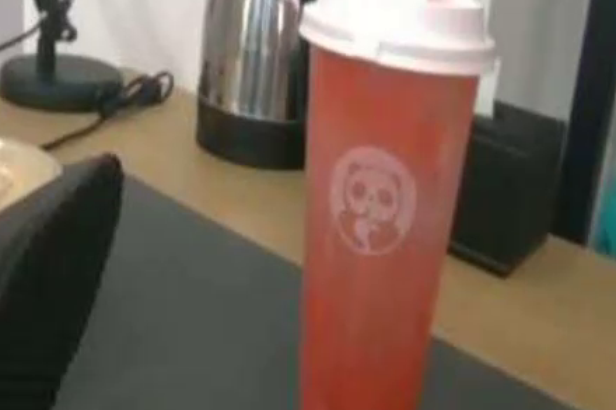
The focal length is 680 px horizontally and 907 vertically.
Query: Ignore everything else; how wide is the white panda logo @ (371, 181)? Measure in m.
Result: 0.037
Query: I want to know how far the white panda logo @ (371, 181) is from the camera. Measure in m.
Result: 0.292
